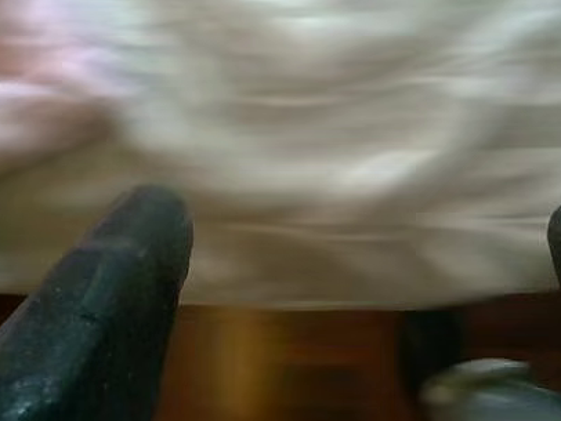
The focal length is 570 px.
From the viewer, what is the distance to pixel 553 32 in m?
0.22

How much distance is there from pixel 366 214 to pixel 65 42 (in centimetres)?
15.6

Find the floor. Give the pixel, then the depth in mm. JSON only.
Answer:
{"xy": [285, 370], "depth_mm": 847}

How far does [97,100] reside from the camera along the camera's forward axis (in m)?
0.26

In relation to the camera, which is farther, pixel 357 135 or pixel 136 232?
pixel 357 135

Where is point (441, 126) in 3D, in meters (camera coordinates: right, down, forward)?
(0.070, -0.037, 0.236)

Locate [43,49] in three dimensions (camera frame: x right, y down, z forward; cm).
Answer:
(-10.6, -7.2, 25.5)

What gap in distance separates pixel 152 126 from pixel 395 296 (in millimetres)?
147

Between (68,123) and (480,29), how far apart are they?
188mm

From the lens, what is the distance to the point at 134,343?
73mm

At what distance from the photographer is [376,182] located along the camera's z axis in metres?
0.24

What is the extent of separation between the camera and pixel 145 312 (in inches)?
3.02

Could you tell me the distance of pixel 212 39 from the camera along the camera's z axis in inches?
10.12

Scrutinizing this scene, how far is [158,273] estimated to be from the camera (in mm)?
82

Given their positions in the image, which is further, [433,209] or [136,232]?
[433,209]

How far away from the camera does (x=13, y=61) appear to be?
10.22 inches

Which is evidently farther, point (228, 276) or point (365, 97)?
point (228, 276)

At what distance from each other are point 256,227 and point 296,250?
0.02 meters
